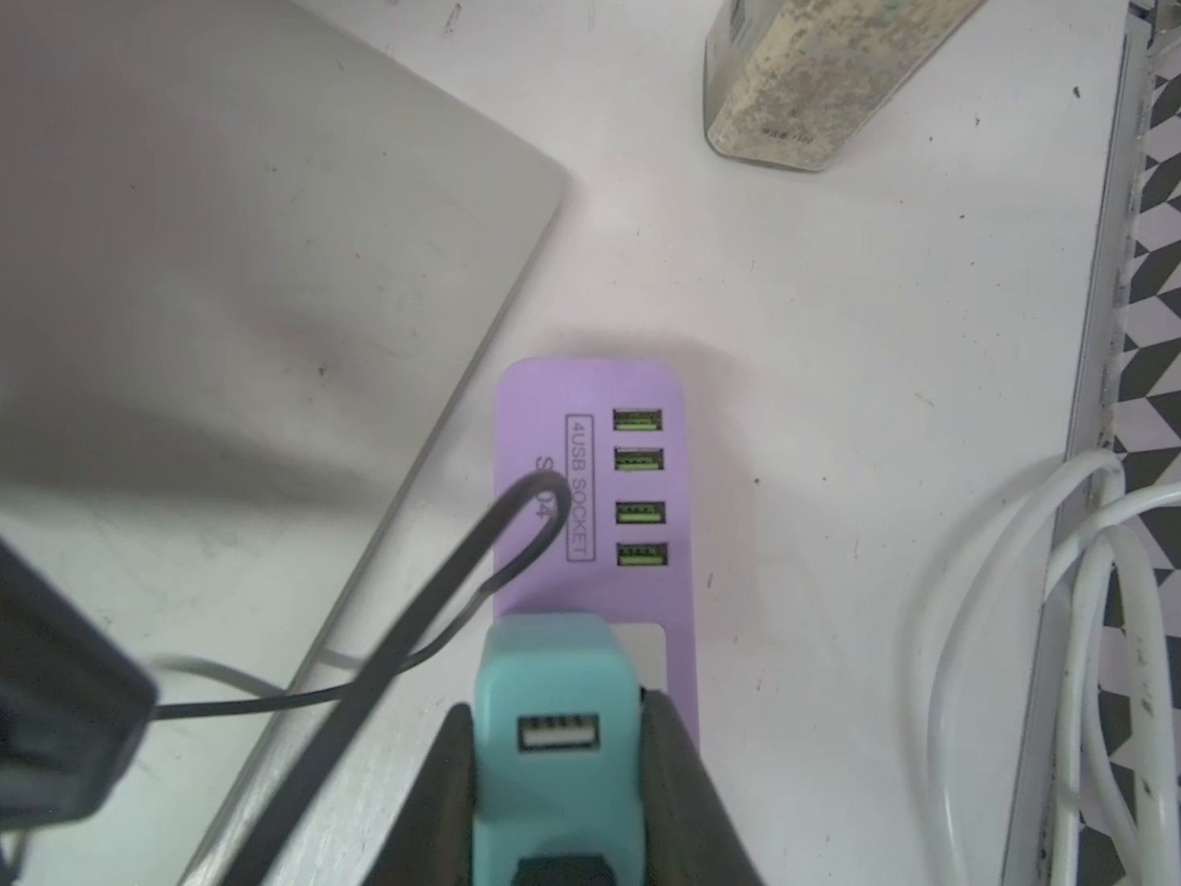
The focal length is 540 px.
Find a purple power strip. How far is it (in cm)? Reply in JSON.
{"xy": [560, 400], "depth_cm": 13.8}
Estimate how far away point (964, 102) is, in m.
0.234
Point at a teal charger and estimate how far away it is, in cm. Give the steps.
Pixel: (555, 707)
Edges: (474, 749), (639, 749)
Size in the image = 639 − 474 = 165 px
Physical size ≈ 2.5 cm
Depth = focal length × physical size / size in the image = 540 × 2.5 / 165 = 8.2 cm
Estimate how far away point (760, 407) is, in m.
0.190
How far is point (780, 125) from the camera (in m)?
0.184
